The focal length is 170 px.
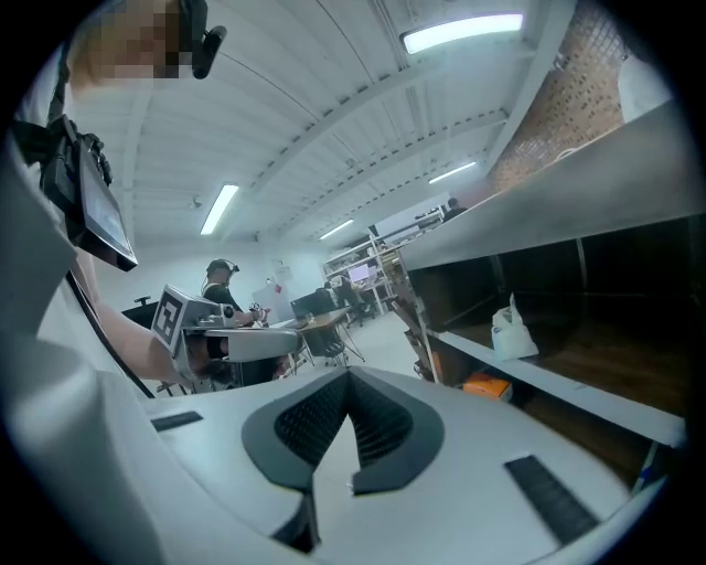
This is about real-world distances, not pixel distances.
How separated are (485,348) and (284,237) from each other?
14.429 ft

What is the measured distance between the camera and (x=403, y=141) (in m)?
2.17

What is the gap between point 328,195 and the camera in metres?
3.18

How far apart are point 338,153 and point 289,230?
2.23m

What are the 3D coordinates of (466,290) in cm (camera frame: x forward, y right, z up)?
(55.8, 42.9, -3.9)

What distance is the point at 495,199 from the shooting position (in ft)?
0.54

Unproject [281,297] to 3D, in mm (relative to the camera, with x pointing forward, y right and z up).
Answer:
(3148, -1414, -337)

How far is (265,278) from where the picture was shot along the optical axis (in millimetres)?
3387

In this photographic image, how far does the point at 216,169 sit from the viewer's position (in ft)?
4.73

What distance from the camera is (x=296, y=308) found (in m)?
2.65

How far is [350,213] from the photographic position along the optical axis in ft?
14.03

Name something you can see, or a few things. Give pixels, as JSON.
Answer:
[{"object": "bag", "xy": [514, 331]}]

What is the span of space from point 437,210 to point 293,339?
14.122 feet

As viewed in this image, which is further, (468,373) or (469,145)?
(469,145)

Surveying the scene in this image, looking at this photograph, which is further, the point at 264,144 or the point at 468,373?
the point at 264,144

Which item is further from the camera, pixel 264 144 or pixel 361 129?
pixel 361 129

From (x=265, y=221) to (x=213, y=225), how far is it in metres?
1.38

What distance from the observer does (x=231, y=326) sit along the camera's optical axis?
186mm
